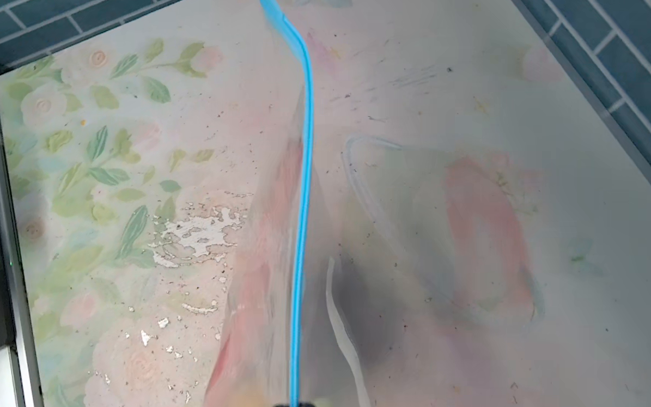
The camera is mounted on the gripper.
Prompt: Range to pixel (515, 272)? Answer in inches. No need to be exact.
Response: 16 in

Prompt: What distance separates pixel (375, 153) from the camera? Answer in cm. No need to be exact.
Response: 46 cm

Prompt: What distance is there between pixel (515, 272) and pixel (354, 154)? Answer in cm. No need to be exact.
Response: 21 cm

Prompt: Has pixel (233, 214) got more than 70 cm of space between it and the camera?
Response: no

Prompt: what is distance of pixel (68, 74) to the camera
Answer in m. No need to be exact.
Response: 0.49 m

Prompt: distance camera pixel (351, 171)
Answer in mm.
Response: 450 mm

